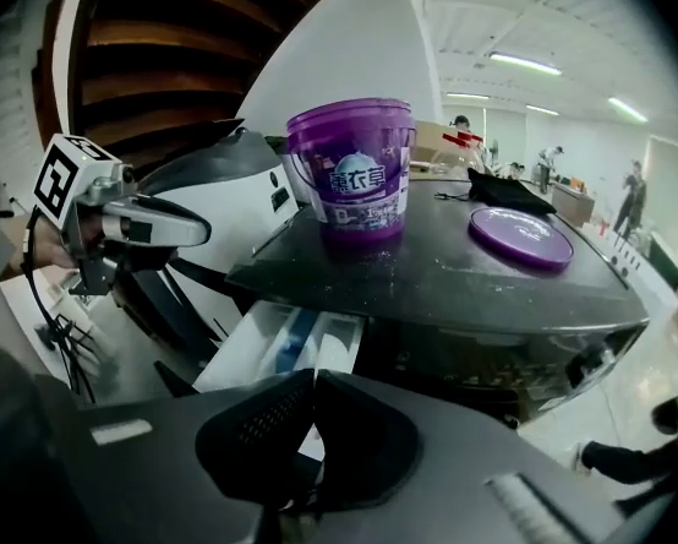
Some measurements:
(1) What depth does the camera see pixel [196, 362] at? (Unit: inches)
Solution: 35.6 in
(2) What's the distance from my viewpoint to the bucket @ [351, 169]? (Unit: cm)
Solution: 19.0 cm
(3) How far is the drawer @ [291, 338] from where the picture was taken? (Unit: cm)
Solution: 21.2 cm
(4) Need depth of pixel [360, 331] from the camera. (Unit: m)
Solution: 0.191 m
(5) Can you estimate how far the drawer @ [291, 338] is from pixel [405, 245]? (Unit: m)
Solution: 0.184 m
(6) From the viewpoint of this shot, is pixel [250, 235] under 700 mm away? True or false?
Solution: True
